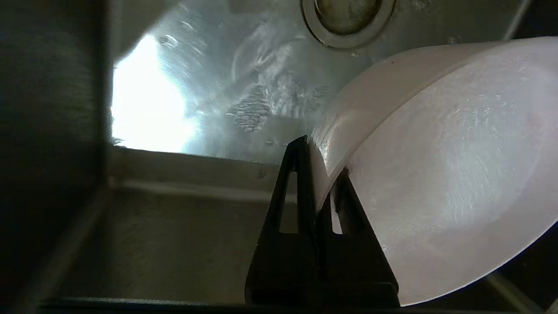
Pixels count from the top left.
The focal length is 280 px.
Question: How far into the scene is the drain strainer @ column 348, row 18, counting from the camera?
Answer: Around 0.329 metres.

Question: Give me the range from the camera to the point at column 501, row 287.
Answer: Around 0.347 metres.

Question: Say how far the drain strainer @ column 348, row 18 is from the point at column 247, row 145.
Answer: Around 0.193 metres.

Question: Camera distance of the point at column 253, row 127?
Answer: Around 0.350 metres.

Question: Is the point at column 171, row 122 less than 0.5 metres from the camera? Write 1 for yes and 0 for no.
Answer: 1

